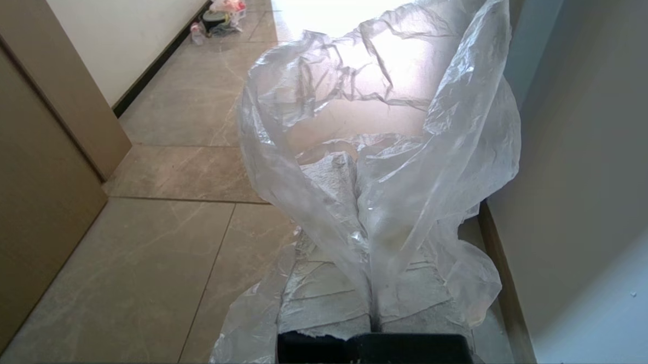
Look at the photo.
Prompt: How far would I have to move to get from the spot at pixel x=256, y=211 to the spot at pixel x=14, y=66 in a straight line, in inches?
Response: 25.8 in

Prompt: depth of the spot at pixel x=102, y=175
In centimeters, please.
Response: 110.3 cm

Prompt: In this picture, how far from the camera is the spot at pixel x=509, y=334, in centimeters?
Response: 72.1 cm

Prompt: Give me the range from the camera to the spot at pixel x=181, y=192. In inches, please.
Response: 42.6 in

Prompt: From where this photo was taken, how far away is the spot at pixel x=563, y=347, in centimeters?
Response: 55.3 cm

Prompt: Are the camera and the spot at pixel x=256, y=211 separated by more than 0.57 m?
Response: yes

